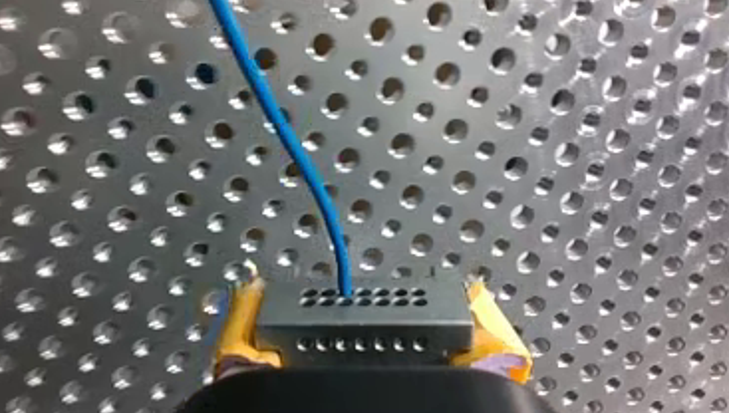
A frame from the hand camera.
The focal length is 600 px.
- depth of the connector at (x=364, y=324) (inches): 4.4
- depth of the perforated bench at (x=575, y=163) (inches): 9.0
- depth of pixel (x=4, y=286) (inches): 8.2
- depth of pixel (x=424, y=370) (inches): 3.3
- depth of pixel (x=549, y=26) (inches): 8.3
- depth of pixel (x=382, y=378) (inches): 3.2
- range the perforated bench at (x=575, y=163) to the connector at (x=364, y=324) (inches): 5.7
